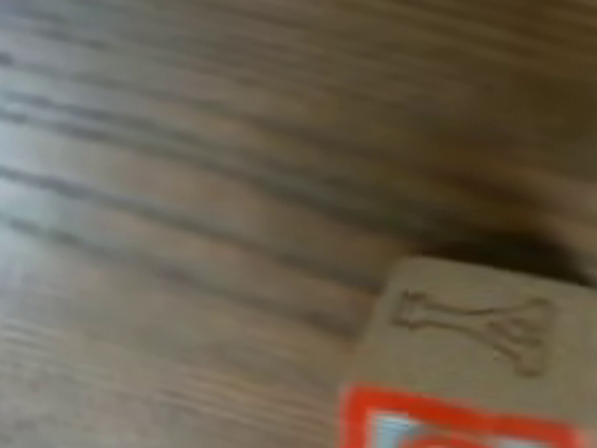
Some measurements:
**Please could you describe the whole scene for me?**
A brown surface with dark, streaky wood grain fills most of the view, and the image is rather blurry. In the lower right corner is a tan block with a Y-shaped outline on one face and a bright red border on another. A dark shadow falls just behind the block.

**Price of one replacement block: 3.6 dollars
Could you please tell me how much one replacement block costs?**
One replacement block costs 3.6 dollars.

**Estimate the camera's range to the red-lettered block near (x=460, y=441). Roughly is fine.**
4 in

**nearer the camera? the spot at (x=497, y=224) or the spot at (x=261, y=372)**
The spot at (x=497, y=224)

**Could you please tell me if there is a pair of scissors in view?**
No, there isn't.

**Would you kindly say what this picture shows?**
It shows part of a tan block with a carved letter Y and a red-bordered face, resting on a brown wood-grain surface.

